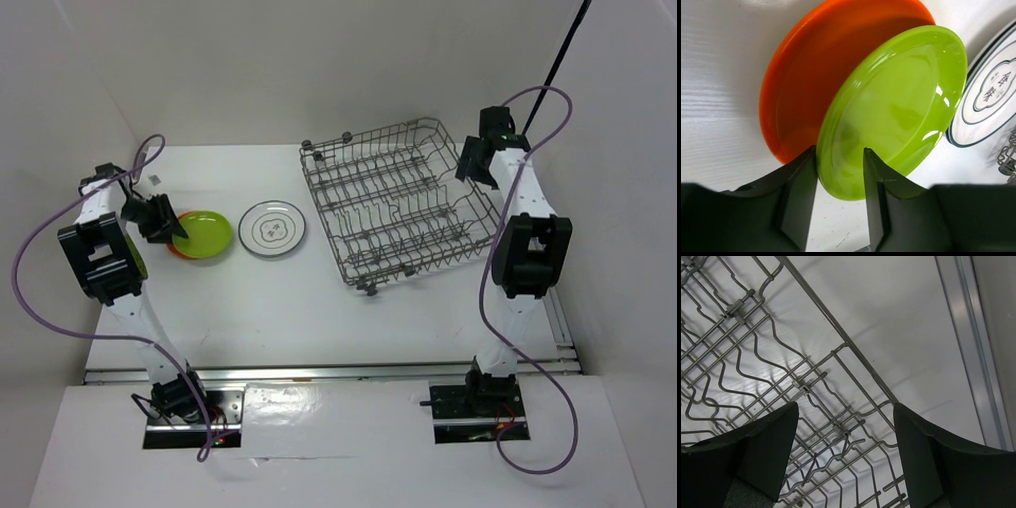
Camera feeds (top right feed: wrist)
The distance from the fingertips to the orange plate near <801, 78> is 5.6 cm.
